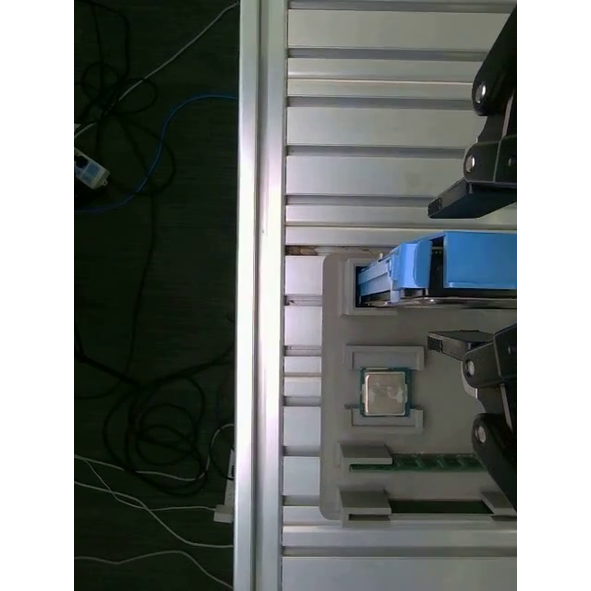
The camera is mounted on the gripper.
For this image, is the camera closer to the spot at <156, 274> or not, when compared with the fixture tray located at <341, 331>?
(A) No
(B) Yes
A

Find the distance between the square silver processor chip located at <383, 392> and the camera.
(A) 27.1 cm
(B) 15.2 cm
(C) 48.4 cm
A

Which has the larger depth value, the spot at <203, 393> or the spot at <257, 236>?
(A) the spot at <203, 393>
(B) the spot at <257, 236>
A

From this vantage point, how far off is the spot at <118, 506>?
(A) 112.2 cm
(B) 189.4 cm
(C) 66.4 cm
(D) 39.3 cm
A

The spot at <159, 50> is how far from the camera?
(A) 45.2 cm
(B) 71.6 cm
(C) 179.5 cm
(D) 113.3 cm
D

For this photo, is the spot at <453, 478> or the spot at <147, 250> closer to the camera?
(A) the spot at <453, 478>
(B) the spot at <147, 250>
A

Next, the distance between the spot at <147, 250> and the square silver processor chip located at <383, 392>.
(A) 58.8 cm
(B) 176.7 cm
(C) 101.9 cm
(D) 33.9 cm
C

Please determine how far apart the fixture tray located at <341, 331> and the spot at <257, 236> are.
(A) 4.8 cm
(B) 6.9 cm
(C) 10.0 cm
C

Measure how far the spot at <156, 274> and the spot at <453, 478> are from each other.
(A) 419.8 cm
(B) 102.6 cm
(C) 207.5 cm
B

